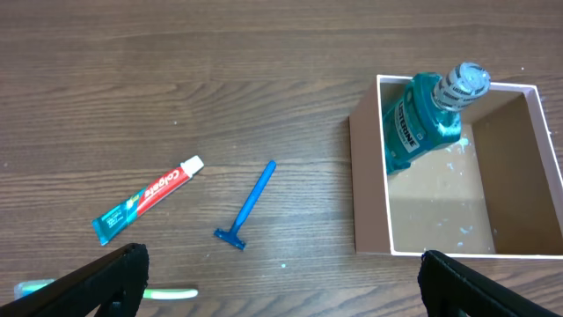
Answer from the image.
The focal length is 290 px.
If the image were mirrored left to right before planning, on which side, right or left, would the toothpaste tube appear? right
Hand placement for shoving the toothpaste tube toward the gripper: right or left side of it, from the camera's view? left
